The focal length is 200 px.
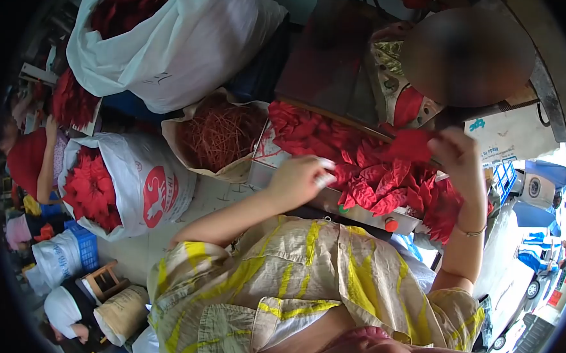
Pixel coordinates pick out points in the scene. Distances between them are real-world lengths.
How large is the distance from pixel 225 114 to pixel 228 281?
50.8 centimetres

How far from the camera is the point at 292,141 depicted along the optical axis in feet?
1.459

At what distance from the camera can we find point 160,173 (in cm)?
72.0

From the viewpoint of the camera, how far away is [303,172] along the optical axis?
34.2cm

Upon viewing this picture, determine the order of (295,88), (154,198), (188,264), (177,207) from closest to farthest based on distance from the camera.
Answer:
(188,264) < (295,88) < (154,198) < (177,207)

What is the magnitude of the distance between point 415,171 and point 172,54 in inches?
22.25

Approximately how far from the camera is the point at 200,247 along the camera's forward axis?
28.1cm

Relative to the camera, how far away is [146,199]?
614 mm

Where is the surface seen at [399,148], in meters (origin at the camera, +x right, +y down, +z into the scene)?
(0.193, -0.046, 0.284)

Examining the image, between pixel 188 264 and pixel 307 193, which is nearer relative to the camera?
pixel 188 264

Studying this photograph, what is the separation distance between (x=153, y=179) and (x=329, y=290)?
0.747 m

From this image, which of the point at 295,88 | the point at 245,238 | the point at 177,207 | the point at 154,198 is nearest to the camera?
the point at 295,88

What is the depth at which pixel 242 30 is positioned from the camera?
14.72 inches

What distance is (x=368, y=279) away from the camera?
0.224 metres

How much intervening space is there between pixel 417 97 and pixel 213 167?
567mm

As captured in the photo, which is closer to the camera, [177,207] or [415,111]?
[415,111]

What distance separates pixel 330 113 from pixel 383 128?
103mm

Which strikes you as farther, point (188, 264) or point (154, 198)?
point (154, 198)

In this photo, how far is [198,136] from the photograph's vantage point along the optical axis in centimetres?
61.4

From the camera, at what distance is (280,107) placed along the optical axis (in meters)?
0.445

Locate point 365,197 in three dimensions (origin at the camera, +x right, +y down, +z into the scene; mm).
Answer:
(194, 50, 432)

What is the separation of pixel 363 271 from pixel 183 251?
266 mm

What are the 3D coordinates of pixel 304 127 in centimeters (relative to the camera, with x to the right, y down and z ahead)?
(4.9, -11.5, 44.5)
